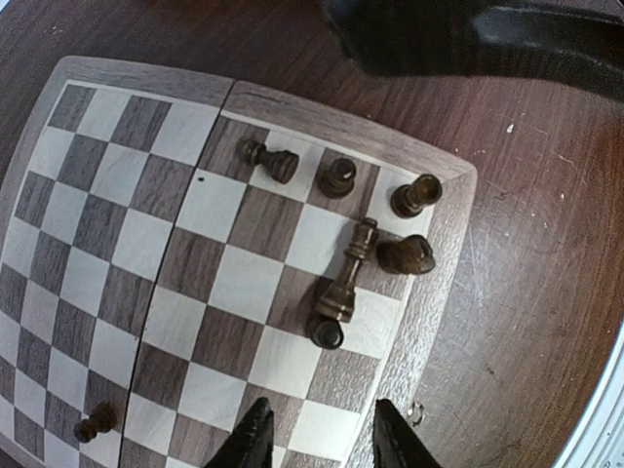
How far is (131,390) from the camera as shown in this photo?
0.466 ft

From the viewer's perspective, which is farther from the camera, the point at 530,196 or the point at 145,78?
the point at 530,196

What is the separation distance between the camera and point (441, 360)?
180 mm

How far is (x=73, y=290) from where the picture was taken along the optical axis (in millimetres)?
144

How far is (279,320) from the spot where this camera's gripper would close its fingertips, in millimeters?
65

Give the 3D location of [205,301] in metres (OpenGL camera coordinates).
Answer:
(-0.056, -0.028, -0.150)

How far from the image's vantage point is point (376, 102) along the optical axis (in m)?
0.191

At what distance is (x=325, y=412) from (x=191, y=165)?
0.142 meters

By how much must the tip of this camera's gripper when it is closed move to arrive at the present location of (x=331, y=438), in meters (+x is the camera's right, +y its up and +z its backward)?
(0.004, -0.047, -0.056)

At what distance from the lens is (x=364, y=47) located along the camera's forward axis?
0.032 metres

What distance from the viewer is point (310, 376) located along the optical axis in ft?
0.494

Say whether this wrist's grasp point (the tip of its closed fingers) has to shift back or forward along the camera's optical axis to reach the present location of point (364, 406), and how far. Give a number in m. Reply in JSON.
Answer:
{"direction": "forward", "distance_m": 0.059}

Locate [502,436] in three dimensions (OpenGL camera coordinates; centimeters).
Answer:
(12.7, -13.5, -17.9)

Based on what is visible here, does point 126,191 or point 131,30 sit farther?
point 131,30

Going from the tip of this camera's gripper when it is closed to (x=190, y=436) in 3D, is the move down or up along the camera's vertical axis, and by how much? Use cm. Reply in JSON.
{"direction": "down", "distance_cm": 4.8}

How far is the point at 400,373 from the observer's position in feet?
0.506

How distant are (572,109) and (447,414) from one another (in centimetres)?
26.0

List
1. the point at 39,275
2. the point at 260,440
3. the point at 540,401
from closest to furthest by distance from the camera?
1. the point at 260,440
2. the point at 39,275
3. the point at 540,401

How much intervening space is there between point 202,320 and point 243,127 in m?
0.099

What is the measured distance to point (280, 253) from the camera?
0.154 metres

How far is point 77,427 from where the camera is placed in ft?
0.374

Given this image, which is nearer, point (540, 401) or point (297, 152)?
point (297, 152)

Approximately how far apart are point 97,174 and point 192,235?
0.070m

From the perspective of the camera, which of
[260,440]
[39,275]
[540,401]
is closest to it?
[260,440]

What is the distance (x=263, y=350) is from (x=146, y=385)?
0.067m

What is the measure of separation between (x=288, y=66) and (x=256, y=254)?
125 mm

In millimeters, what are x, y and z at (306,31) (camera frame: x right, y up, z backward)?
(-10, 145, -193)
